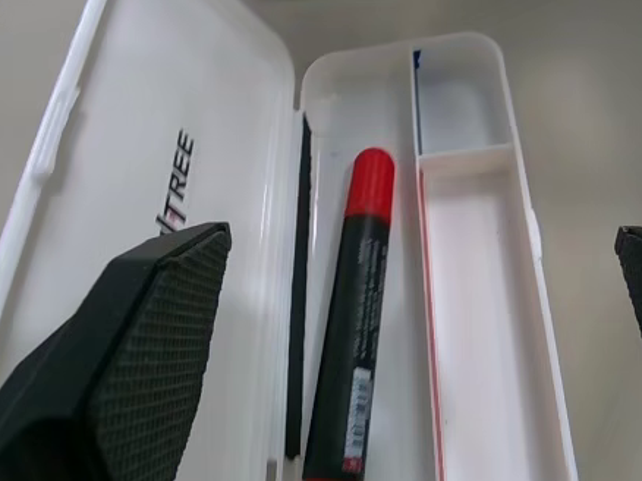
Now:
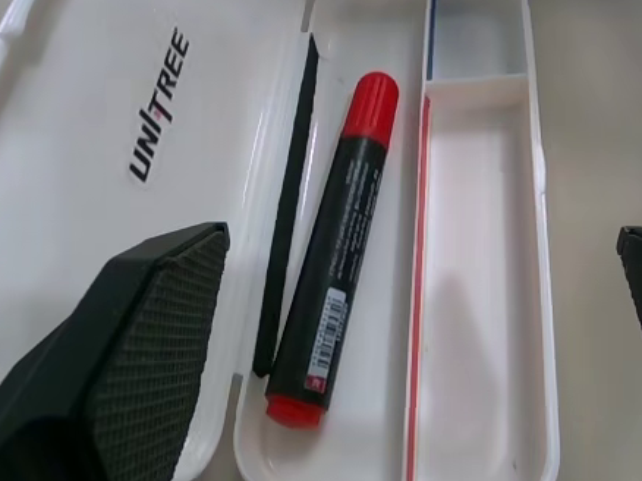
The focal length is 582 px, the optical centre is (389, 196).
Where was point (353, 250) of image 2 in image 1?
[372, 328]
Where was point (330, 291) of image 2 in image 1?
[356, 371]
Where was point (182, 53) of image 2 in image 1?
[188, 153]
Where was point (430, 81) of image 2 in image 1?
[422, 154]
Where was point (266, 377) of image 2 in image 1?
[298, 459]
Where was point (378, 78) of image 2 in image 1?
[376, 155]
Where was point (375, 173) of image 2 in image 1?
[384, 250]
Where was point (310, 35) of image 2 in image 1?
[302, 114]
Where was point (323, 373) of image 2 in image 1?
[358, 452]
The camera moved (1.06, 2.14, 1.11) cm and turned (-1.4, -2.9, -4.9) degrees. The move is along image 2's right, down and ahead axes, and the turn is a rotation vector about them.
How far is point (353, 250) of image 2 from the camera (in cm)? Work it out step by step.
Match in image 1: (372, 328)
Lens distortion: small
Without the rotation = (372, 328) rotated by (1.4, 2.9, 4.9) degrees = (391, 312)
Shift in y = 312 - 250 = 62 px
Pixels from centre = 312 - 196 = 116 px
Depth = (focal length × move down - pixels from centre × move ahead) / shift = (582 × 2.14 - 116 × 1.11) / 62 = (1245.48 - 128.76) / 62 = 1116.72 / 62 = 18.0 cm
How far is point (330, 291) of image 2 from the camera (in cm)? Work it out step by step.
Match in image 1: (356, 371)
Lens distortion: small
Without the rotation = (356, 371) rotated by (1.4, 2.9, 4.9) degrees = (372, 353)
Shift in y = 353 - 291 = 62 px
Pixels from centre = 353 - 196 = 157 px
Depth = (focal length × move down - pixels from centre × move ahead) / shift = (582 × 2.14 - 157 × 1.11) / 62 = (1245.48 - 174.27) / 62 = 1071.21 / 62 = 17.3 cm
